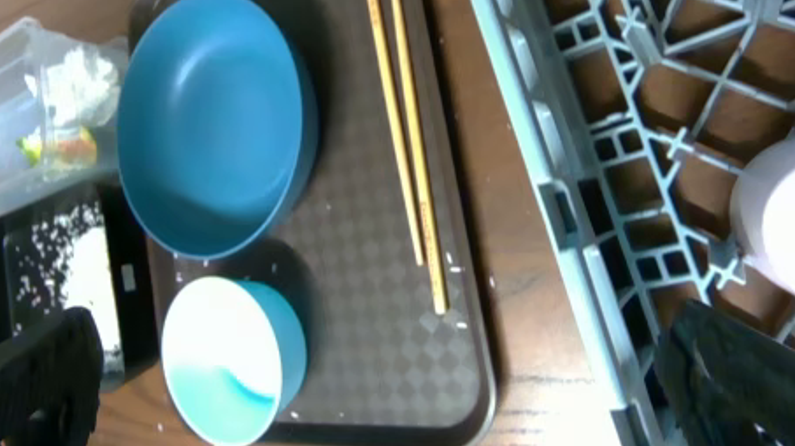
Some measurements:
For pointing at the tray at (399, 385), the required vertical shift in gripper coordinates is down.
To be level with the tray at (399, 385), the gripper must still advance 21.0 centimetres.
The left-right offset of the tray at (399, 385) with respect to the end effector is 1.7 centimetres to the right.
